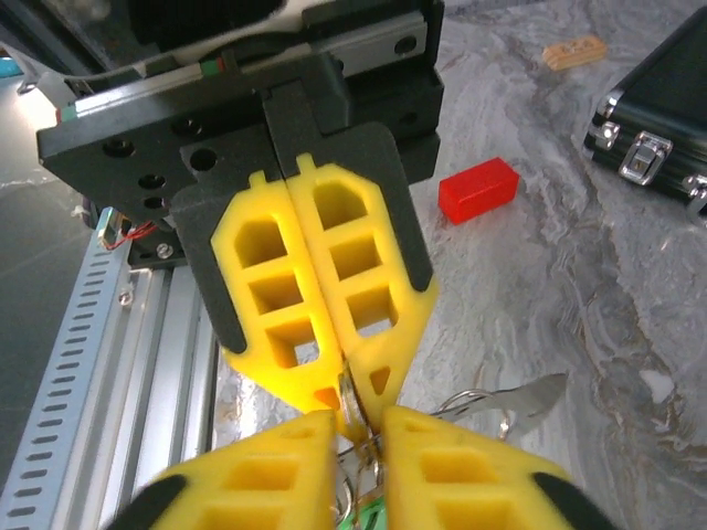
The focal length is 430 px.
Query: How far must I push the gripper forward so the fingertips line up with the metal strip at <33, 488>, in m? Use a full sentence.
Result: To be level with the metal strip at <33, 488>, the gripper must still advance 0.12 metres.
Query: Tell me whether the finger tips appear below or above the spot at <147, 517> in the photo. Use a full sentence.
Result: The finger tips appear above the spot at <147, 517> in the photo.
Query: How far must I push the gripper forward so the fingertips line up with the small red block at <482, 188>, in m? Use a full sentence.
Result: To be level with the small red block at <482, 188>, the gripper must still advance 0.27 metres.
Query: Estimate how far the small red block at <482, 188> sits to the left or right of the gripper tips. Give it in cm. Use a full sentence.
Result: Lining my fingers up with the small red block at <482, 188> takes a sideways move of 10 centimetres to the right.
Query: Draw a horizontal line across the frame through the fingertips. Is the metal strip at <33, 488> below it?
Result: Yes.
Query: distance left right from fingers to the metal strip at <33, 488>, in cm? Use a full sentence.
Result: The sideways correction needed to align the end effector with the metal strip at <33, 488> is 21 centimetres to the left.
